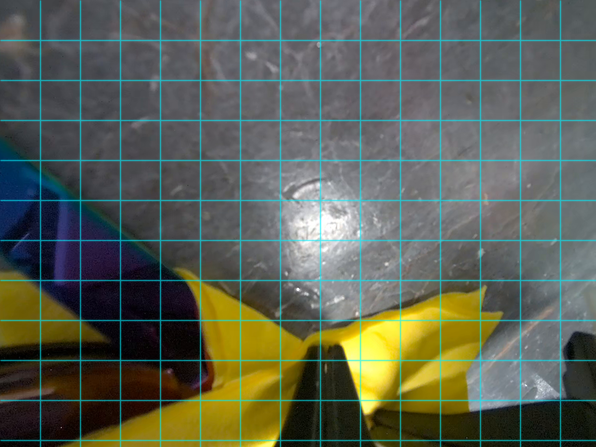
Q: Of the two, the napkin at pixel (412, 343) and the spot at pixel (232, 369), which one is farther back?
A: napkin at pixel (412, 343)
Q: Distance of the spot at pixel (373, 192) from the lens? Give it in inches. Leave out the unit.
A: 3.1
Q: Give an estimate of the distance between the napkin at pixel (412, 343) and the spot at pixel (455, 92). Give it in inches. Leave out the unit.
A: 3.6
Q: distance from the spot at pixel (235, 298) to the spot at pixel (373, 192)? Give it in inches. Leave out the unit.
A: 2.0
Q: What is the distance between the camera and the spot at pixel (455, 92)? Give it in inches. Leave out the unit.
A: 2.9
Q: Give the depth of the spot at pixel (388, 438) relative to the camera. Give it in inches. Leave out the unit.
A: 4.4
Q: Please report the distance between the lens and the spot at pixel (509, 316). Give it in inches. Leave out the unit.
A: 5.4
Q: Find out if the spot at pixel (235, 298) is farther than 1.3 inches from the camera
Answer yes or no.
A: yes
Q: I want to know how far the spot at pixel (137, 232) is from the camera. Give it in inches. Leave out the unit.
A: 2.6
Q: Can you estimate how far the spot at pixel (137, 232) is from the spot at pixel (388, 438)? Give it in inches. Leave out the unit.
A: 4.8
